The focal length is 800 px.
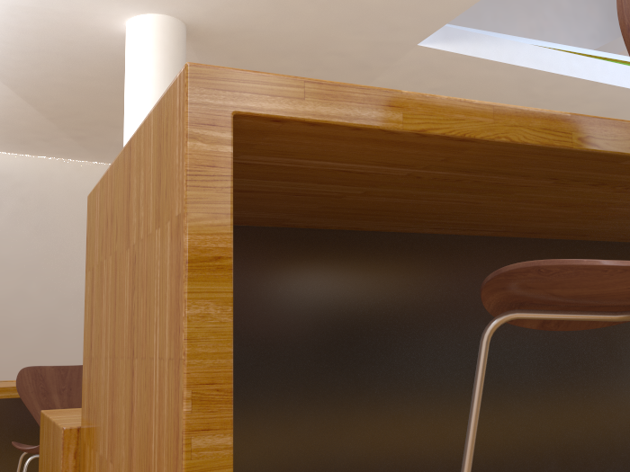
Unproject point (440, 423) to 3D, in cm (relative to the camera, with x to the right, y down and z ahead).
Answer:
(27, 40, 168)

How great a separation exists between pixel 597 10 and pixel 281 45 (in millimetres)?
9015

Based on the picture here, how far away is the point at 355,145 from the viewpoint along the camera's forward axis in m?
0.95

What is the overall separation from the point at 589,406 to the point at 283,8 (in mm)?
4468

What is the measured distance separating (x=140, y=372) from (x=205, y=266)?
24 cm

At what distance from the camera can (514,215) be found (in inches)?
59.1

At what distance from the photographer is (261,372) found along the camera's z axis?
1.55m

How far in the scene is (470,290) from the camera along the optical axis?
1753mm

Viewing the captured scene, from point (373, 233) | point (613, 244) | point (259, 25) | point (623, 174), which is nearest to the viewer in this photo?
point (623, 174)

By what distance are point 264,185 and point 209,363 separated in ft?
1.50

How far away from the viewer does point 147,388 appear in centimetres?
92

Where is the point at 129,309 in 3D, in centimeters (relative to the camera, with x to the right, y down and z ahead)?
(-24, 9, 105)

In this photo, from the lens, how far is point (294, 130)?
89 centimetres

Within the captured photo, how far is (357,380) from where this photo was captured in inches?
63.8

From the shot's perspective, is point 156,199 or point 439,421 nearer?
point 156,199

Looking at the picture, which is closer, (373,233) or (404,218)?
(404,218)

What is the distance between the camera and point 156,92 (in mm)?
5649

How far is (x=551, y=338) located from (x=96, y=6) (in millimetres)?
4663

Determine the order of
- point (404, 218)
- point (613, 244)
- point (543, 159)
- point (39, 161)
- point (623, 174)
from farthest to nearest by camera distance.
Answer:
point (39, 161)
point (613, 244)
point (404, 218)
point (623, 174)
point (543, 159)

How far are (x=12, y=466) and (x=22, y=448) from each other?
1.02 metres

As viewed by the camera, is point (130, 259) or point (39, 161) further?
point (39, 161)

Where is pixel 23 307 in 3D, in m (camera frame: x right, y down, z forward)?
(-3.29, 0.81, 9.31)

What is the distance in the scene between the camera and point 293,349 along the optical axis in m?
1.58
